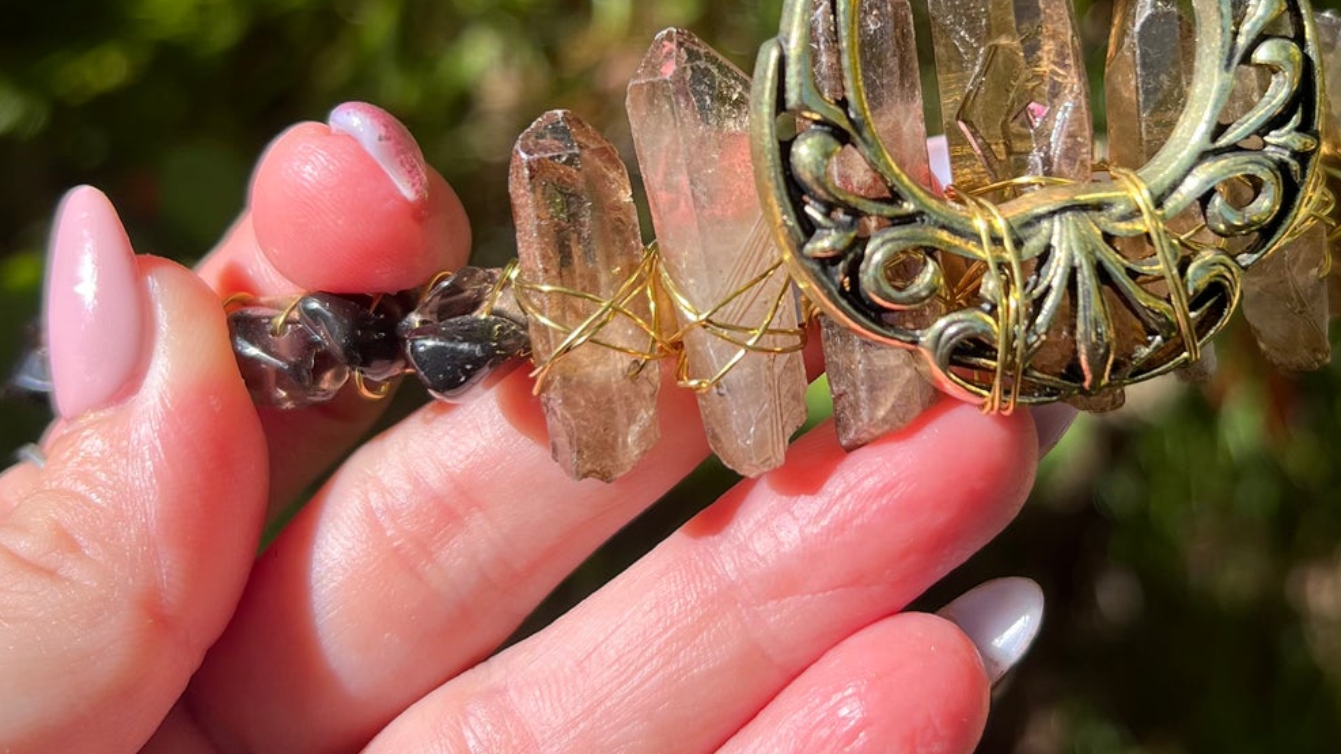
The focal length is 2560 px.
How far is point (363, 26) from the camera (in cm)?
28.2
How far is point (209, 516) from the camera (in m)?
0.212
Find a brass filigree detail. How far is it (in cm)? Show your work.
Position in the image: (1052, 235)
Edge pixels: (779, 252), (1318, 99)
Apparent span = √((1318 - 779)² + (252 - 99)²) = 560 px
Actual span ≈ 4.5 cm
Distance = focal length · actual span / apparent span = 2560 · 4.5 / 560 = 20.6 cm
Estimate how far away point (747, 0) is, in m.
0.285
